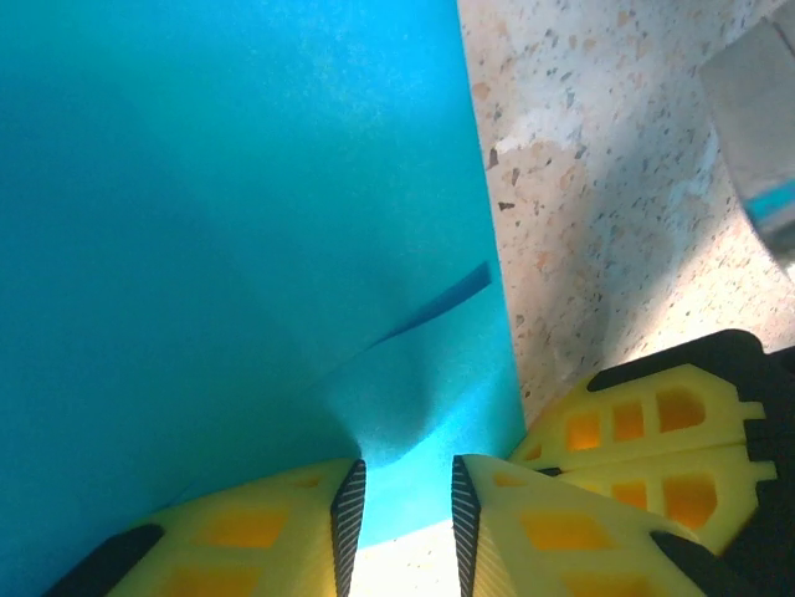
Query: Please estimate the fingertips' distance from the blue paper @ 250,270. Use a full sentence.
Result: The blue paper @ 250,270 sits 5.3 centimetres from the gripper's fingertips.
